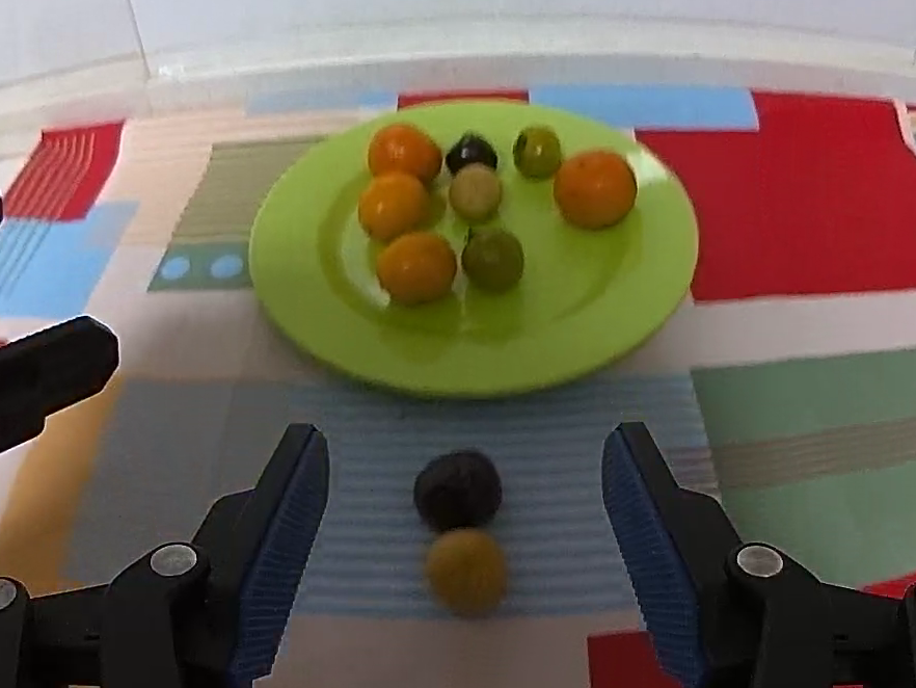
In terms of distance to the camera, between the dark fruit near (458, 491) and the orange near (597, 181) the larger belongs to the orange.
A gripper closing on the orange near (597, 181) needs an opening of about 4 cm.
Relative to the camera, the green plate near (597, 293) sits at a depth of 28 cm.
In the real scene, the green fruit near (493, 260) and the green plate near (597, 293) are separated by 5 cm, point to point.
